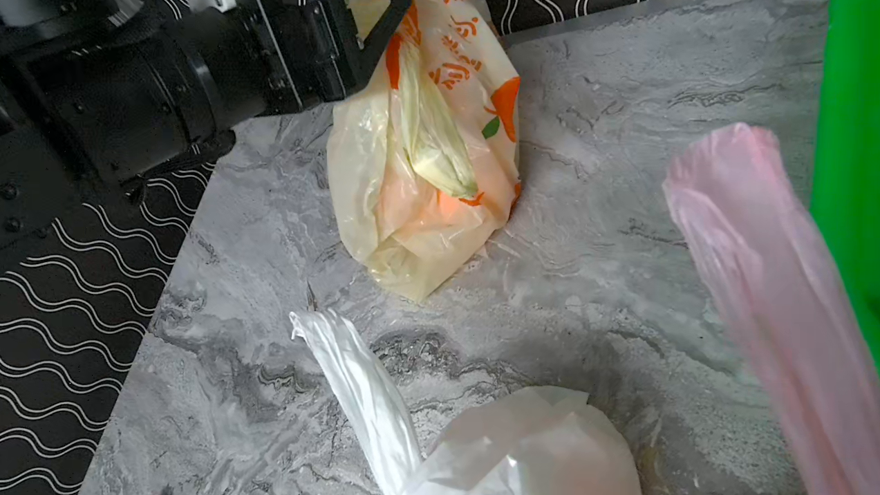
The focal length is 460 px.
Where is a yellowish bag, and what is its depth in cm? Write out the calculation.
Location: (422, 143)
Edge pixels: (334, 112), (515, 140)
Span in pixels = sqrt((515 - 334)^2 + (140 - 112)^2) = 183 px
Actual span: about 14.0 cm
Distance = focal length * actual span / span in pixels = 460 * 14.0 / 183 = 35.2 cm
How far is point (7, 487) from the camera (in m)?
0.58
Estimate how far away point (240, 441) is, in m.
0.48
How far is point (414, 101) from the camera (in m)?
0.33
